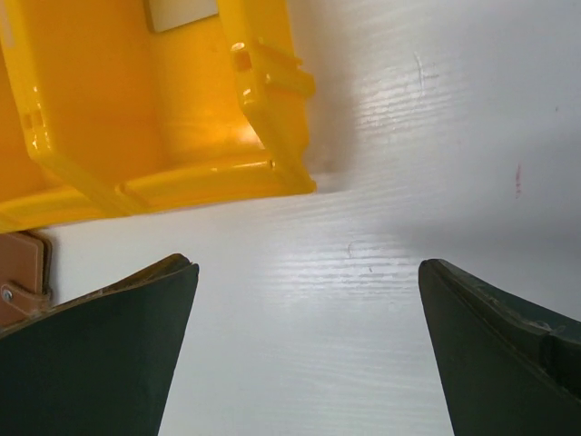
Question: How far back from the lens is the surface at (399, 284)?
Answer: 21.7 cm.

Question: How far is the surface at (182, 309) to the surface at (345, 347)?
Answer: 13.2 cm.

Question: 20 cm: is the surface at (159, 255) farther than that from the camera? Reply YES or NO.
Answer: YES.

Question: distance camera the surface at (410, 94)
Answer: 19.6 cm.

